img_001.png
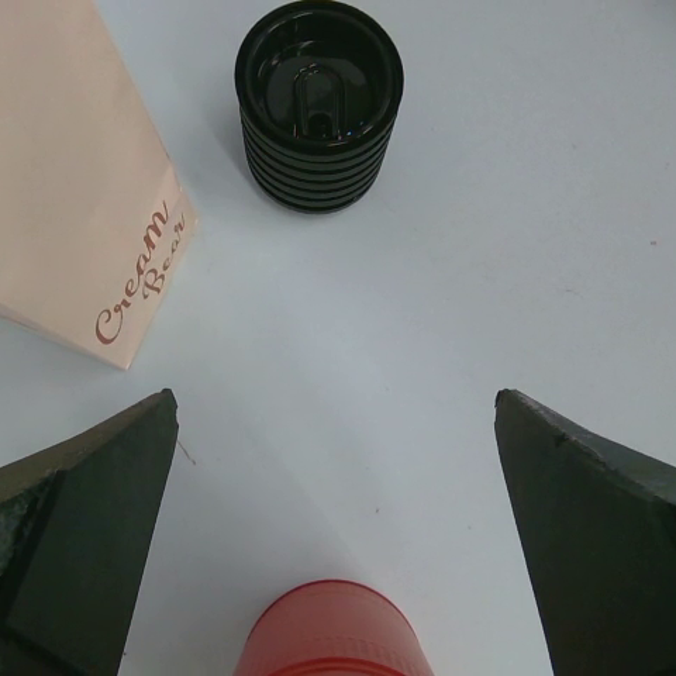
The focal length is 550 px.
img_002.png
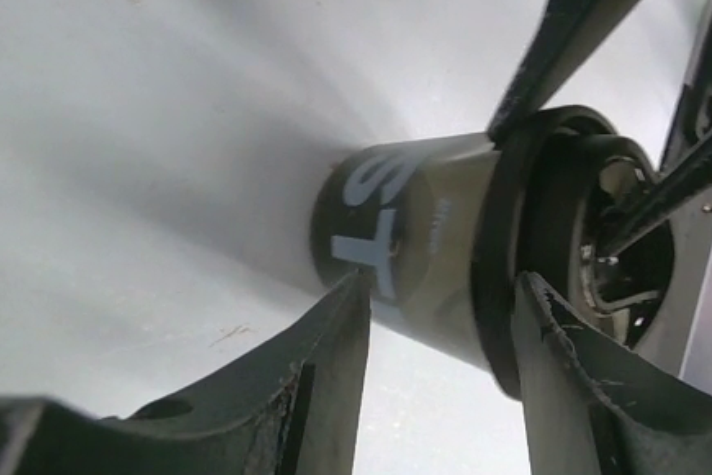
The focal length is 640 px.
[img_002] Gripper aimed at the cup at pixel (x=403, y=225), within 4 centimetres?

yep

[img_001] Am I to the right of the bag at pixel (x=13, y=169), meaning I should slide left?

yep

